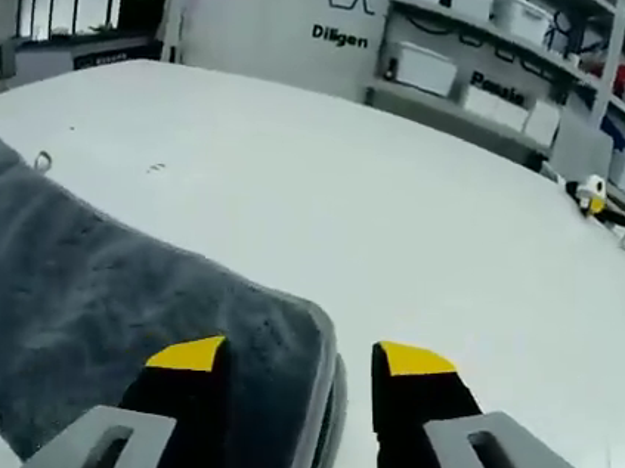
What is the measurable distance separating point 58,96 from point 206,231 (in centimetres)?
57.7

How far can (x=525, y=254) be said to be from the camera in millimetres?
325

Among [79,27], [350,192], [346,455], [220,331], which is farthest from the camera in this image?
[79,27]

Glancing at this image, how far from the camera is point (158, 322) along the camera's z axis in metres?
0.16

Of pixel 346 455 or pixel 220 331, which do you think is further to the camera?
pixel 220 331

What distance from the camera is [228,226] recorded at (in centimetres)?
25.7

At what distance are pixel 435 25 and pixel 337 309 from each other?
2.40 metres

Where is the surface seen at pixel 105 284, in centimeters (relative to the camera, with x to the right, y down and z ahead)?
(-12.8, 3.5, 16.3)

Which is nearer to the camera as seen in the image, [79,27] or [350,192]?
[350,192]

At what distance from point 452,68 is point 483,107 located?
31.5cm

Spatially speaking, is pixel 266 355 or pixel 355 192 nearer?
pixel 266 355

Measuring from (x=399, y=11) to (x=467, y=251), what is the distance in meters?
2.27

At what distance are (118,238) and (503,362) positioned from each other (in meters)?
0.30

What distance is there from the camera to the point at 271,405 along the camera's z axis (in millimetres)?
134

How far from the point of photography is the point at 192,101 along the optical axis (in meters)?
0.53

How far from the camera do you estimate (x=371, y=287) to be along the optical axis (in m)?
0.23

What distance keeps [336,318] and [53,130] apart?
0.47 m

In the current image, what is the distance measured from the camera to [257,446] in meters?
0.12

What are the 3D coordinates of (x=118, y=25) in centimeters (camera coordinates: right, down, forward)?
(-235.1, -249.2, 262.5)

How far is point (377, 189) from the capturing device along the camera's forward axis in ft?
1.23

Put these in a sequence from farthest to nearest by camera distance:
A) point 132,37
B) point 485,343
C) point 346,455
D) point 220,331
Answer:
1. point 132,37
2. point 485,343
3. point 220,331
4. point 346,455

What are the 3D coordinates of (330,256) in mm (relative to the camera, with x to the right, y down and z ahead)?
(15, 18, 255)

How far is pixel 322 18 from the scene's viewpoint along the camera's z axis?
6.559 ft
